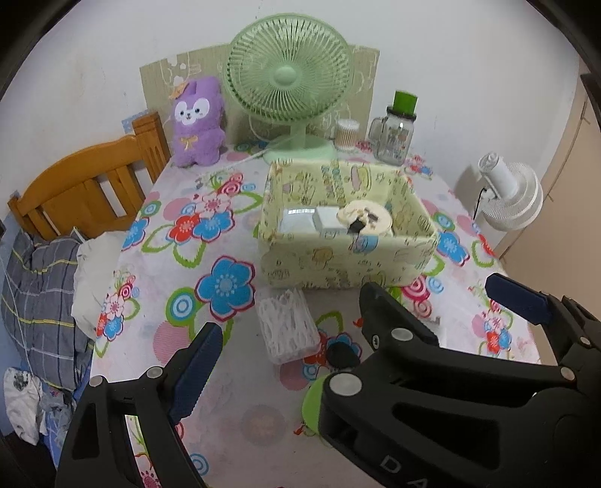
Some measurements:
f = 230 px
<question>Depth reading at the surface at (394,308)? Measure in metres.</question>
<answer>Depth: 0.078 metres.</answer>
<question>Of the surface at (319,381) and the surface at (403,152), which one is farther from the camera?</question>
<answer>I think the surface at (403,152).</answer>
<question>Camera distance of the surface at (132,341)? Measure in metres.</question>
<answer>That's 0.233 metres.</answer>
<question>Give me the depth of the surface at (269,346). Measure in metres.</question>
<answer>Its depth is about 0.238 metres.</answer>
<question>Is distance camera to the surface at (260,379) smaller than 0.3 metres? Answer yes or no.</question>
<answer>Yes.</answer>
<question>What is the true 3D distance from the surface at (269,346) to the surface at (319,381)? Measure in metres.</question>
<answer>That's roughly 0.066 metres.</answer>
<question>Work out how far the surface at (268,243) is from the camera's viewpoint. Measure in metres.</question>
<answer>Looks like 0.212 metres.</answer>
